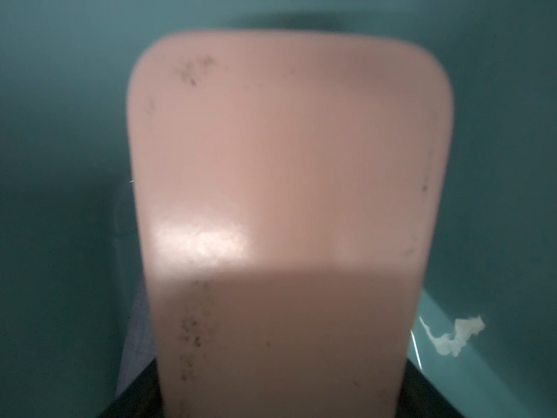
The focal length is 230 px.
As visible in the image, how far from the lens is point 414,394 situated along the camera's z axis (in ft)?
0.20

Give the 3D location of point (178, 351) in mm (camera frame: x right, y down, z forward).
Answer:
(-24, 33, 58)

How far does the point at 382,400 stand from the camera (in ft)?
0.20

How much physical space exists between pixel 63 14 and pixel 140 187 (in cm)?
4.4

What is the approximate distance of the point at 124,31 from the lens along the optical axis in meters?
0.06

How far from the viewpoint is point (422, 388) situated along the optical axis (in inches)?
2.49

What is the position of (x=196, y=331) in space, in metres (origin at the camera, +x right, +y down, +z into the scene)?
(-0.020, 0.028, 0.057)

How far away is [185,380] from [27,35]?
89mm

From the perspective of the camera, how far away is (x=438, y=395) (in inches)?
2.38

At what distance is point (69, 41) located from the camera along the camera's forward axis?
61mm

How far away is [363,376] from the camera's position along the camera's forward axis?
0.06 metres

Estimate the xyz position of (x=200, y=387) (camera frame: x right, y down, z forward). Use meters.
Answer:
(-0.020, 0.042, 0.060)

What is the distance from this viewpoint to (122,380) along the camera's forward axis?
0.12 metres

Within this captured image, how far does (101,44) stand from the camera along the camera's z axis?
0.204 feet
